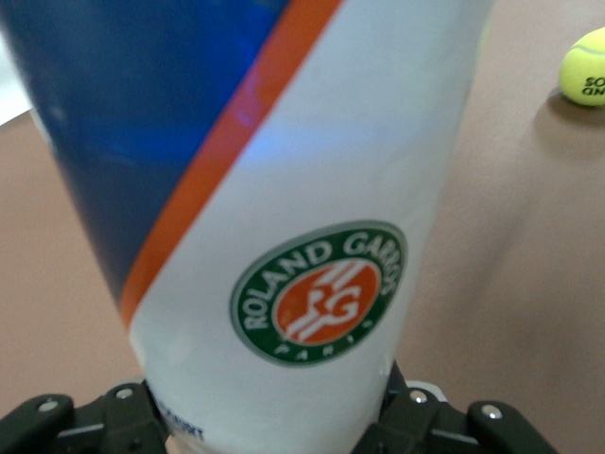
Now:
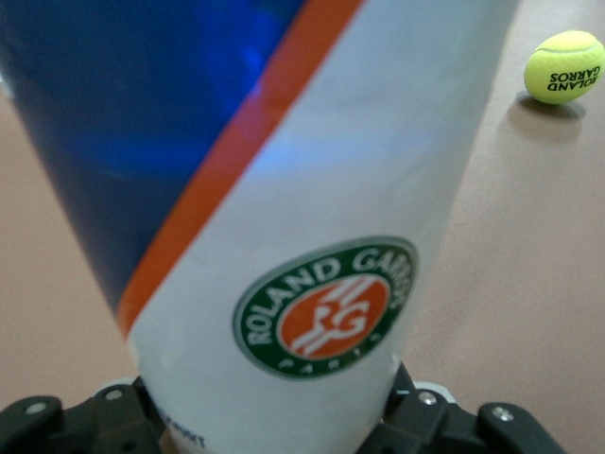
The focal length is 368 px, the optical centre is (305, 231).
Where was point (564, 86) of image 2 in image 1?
[601, 91]
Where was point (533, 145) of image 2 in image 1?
[555, 164]
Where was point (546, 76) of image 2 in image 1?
[582, 79]
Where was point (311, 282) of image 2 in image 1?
moved
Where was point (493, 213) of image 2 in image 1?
[497, 254]
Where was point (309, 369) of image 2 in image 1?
moved
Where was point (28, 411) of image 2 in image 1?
on the gripper
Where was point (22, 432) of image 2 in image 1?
on the gripper
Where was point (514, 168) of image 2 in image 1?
[529, 196]
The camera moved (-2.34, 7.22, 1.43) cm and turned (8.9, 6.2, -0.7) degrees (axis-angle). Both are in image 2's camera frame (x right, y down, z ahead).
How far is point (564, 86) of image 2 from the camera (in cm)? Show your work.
Match in image 1: (601, 91)
Lens distortion: small
With the camera's turn undone = (601, 91) rotated by (-8.9, -6.2, 0.7) degrees = (531, 164)
Disparity in y = 164 - 86 = 78 px
Pixels from centre = 164 - 231 = -67 px
Depth = (focal length · move down - pixels from centre · move ahead) / disparity = (368 · 7.22 - (-67) · 1.43) / 78 = (2656.96 - (-95.81)) / 78 = 2752.77 / 78 = 35.3 cm
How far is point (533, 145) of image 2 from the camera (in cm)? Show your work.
Match in image 1: (555, 164)
Lens distortion: small
With the camera's turn undone = (555, 164) rotated by (-8.9, -6.2, 0.7) degrees = (498, 227)
Disparity in y = 227 - 145 = 82 px
Pixels from centre = 227 - 231 = -4 px
Depth = (focal length · move down - pixels from centre · move ahead) / disparity = (368 · 7.22 - (-4) · 1.43) / 82 = (2656.96 - (-5.72)) / 82 = 2662.68 / 82 = 32.5 cm
